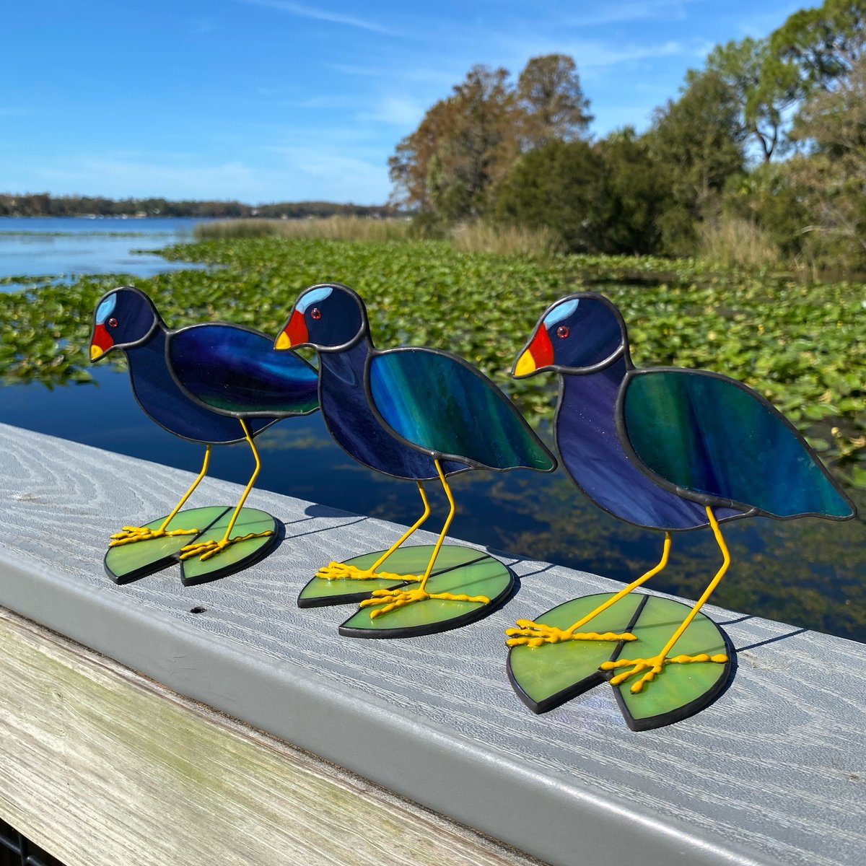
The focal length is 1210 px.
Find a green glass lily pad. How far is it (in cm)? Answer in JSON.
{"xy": [651, 633], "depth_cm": 55.2}
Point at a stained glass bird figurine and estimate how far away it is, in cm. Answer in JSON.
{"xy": [655, 486], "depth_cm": 53.5}
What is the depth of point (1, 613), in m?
0.614
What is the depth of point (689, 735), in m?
0.483
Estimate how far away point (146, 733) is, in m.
0.551
